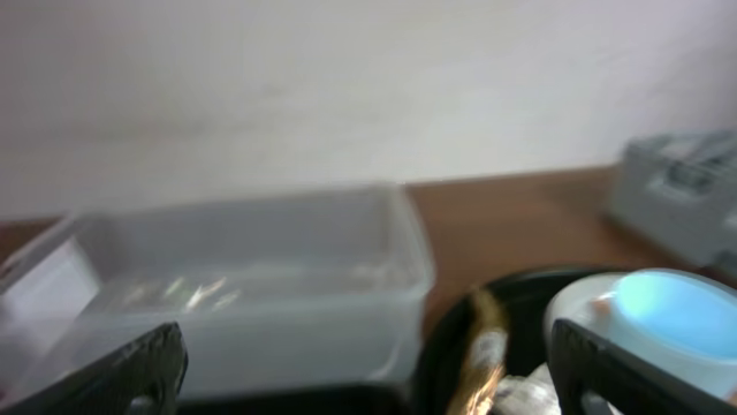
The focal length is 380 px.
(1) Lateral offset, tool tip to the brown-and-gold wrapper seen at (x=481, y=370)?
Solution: right: 0.082 meters
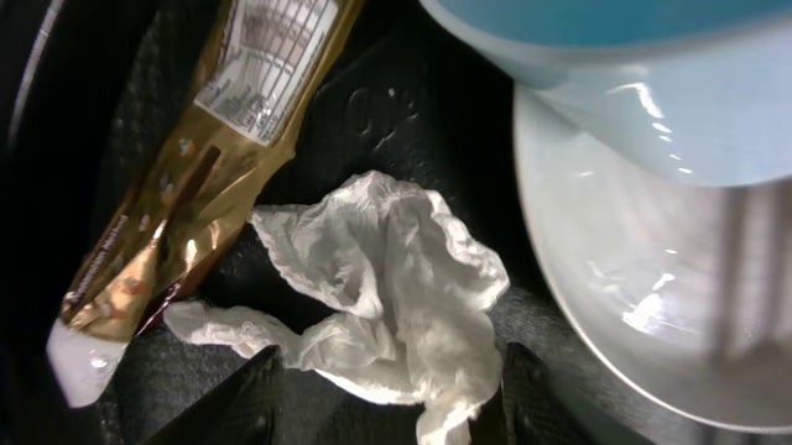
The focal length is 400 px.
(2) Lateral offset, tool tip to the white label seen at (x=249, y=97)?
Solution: left: 0.027 meters
